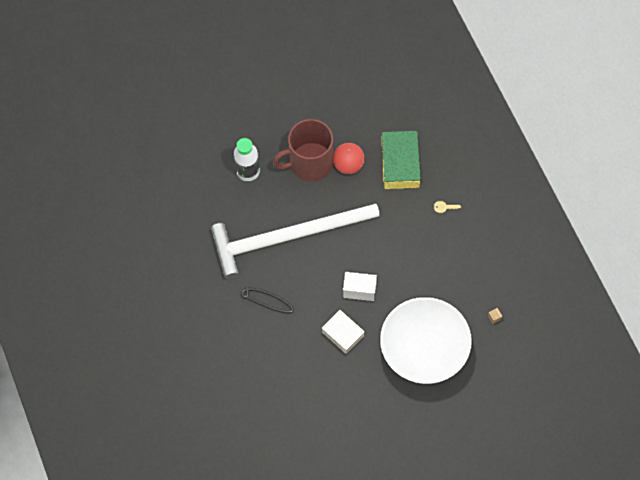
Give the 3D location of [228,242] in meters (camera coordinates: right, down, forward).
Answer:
(-0.181, 0.005, 2.906)

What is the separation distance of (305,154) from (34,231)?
1.859ft

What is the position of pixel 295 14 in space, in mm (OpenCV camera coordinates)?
(-52, -480, 3133)

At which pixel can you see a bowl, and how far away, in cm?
(425, 340), 283.5 cm

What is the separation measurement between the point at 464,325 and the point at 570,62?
59.49 inches

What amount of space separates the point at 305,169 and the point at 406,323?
1.217 feet

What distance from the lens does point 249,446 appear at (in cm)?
276.3

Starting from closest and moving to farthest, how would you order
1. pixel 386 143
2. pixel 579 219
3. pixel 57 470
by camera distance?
pixel 57 470 → pixel 386 143 → pixel 579 219

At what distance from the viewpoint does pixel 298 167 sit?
2.935m

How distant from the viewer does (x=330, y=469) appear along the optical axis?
2.743m

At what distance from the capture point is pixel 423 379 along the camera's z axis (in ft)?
9.126

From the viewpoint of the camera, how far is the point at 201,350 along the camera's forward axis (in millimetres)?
2839

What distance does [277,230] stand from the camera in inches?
114.73

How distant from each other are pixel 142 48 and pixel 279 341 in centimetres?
72.0

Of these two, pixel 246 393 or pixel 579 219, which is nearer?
pixel 246 393

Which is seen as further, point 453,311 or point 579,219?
point 579,219

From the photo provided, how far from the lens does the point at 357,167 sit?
2946mm

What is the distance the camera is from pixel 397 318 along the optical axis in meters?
2.821
